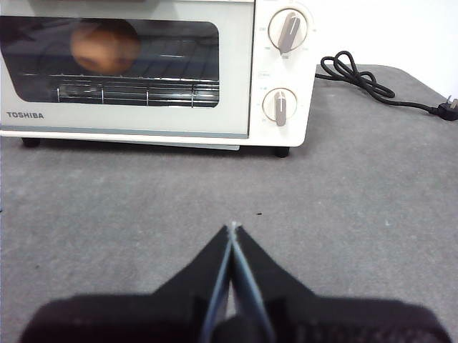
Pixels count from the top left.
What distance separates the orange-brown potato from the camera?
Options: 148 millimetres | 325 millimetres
325 millimetres
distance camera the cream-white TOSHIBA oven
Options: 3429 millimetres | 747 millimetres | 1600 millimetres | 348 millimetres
348 millimetres
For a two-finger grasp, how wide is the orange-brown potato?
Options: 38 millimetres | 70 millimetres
70 millimetres
